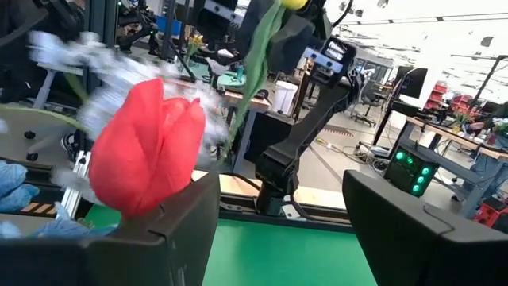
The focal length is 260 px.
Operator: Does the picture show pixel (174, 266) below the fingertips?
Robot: Yes.
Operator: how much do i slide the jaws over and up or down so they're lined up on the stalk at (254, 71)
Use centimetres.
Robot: 1.0 centimetres to the left and 3.3 centimetres up.
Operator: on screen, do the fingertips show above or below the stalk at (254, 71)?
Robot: Below.
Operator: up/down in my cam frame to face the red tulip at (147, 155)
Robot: Up.
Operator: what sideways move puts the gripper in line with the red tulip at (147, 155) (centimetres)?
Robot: 4.4 centimetres to the left.
